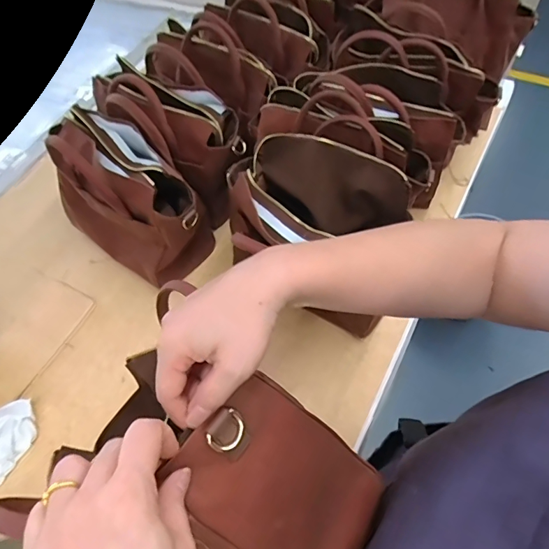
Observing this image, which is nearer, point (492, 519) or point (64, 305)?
point (492, 519)

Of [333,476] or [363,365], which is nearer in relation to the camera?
[333,476]

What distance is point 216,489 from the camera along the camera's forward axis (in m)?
0.297

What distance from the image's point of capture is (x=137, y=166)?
62.0 cm

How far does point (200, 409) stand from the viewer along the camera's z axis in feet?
0.952

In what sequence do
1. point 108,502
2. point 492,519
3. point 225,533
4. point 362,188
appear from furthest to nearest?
1. point 362,188
2. point 225,533
3. point 108,502
4. point 492,519

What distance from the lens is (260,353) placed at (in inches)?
10.84

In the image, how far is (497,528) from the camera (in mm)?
189

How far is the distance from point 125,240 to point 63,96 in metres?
0.570

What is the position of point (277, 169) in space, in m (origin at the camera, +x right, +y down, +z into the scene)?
(0.004, -0.149, 0.620)

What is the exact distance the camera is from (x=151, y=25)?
3.637ft

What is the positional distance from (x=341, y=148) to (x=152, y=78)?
12.54 inches

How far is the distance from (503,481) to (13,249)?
0.807 metres

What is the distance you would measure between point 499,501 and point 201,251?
582 millimetres

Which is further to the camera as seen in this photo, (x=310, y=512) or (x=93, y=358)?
(x=93, y=358)

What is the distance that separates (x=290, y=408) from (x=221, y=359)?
10.4 centimetres

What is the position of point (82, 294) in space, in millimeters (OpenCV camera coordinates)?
(-311, 32, 708)

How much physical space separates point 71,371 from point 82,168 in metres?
0.298

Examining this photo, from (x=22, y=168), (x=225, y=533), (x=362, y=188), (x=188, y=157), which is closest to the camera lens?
(x=225, y=533)

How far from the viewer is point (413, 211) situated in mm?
768

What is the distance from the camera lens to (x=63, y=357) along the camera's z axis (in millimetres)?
658

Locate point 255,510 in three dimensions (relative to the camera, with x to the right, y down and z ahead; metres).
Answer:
(-0.014, 0.167, 0.308)

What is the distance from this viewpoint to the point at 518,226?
0.318 m
